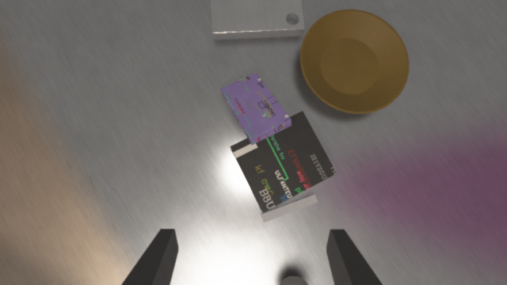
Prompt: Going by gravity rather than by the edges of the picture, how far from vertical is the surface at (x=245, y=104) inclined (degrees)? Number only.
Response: 64

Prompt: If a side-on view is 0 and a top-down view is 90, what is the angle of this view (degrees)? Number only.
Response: 81

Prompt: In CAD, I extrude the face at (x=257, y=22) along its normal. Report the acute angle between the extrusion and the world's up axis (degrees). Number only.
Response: 0

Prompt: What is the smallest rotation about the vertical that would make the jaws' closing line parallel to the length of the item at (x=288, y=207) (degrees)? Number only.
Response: 20

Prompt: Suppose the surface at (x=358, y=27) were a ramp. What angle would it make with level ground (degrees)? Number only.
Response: 32

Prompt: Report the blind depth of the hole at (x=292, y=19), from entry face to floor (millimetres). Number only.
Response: 11

